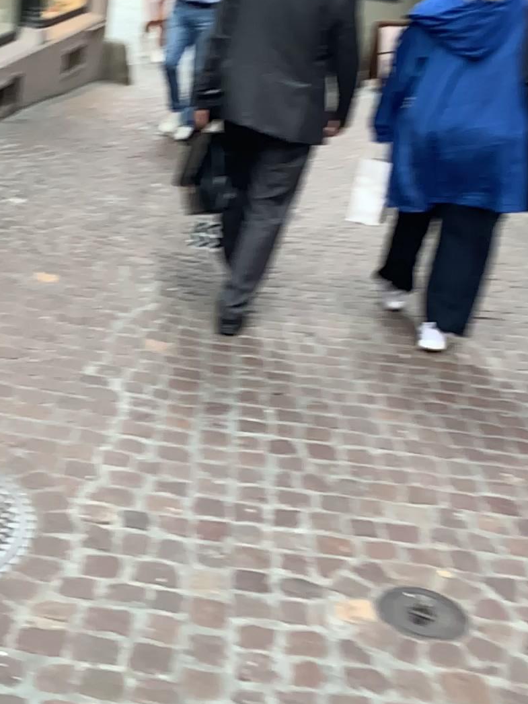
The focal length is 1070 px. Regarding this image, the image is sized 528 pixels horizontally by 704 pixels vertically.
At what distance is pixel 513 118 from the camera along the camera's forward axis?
3.82m

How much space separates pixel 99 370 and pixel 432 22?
1.75 m

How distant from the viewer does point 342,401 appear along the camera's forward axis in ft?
11.8

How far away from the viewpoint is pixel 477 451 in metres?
3.36

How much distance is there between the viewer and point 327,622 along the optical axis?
2.38 metres

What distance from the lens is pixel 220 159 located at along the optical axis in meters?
3.89

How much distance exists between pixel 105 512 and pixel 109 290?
174cm

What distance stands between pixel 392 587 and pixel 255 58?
201 centimetres

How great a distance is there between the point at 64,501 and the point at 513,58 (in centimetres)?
224

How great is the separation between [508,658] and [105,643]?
0.85 metres

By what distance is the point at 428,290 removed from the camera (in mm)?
4225

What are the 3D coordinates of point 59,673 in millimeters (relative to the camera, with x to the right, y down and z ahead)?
(-387, 604, 2064)

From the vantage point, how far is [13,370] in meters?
3.35

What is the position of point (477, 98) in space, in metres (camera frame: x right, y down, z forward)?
(0.77, -0.91, 3.82)

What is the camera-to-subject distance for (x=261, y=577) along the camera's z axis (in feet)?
8.21

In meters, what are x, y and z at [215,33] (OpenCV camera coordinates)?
(-0.17, -1.17, 3.83)

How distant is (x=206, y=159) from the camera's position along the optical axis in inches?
154
